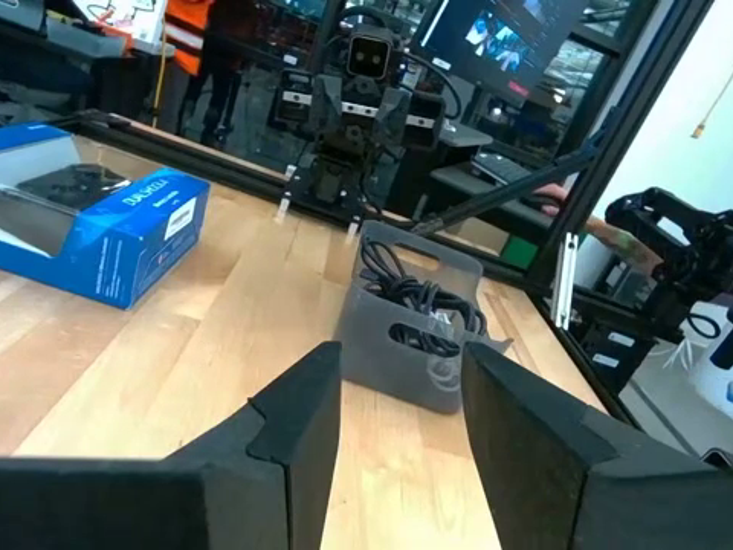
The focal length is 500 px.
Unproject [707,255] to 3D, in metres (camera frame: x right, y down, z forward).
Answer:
(0.492, -0.027, 0.719)

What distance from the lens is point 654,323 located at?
2.683 ft

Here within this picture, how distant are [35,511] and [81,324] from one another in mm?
364

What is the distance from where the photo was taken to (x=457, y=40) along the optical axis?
1096mm

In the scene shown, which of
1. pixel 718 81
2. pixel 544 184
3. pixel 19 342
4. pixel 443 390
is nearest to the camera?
pixel 19 342

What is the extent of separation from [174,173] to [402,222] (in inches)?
15.15

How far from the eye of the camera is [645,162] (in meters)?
2.260

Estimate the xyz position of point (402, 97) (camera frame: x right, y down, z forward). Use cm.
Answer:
(4.0, -19.9, 55.6)

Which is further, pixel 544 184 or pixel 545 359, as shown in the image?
pixel 544 184

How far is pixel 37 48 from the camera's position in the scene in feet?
5.937

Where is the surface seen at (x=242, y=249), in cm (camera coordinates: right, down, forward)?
(-14.1, -2.8, 55.6)

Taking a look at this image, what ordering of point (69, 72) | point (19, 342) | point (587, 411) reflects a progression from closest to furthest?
point (587, 411), point (19, 342), point (69, 72)

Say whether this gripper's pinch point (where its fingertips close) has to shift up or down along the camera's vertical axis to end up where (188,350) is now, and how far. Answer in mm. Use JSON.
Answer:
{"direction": "down", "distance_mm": 37}

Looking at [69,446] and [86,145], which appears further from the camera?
[86,145]

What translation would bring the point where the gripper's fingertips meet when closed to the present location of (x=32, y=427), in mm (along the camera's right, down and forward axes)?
(-190, 63, 153)

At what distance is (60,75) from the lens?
6.040 feet

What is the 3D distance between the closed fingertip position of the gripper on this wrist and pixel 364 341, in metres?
0.283

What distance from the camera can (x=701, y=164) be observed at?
86.61 inches

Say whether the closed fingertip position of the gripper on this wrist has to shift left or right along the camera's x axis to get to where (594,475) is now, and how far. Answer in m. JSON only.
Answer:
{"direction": "right", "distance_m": 0.019}

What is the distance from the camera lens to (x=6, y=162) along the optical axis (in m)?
0.404

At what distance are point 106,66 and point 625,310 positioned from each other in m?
1.946

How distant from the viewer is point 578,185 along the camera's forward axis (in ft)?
2.395

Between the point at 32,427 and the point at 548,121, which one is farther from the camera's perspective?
the point at 548,121

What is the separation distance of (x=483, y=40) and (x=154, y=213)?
0.997 metres

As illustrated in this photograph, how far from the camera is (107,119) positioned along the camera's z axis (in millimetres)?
753

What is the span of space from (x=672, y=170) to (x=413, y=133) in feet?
7.051

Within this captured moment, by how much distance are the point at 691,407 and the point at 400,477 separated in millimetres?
2387
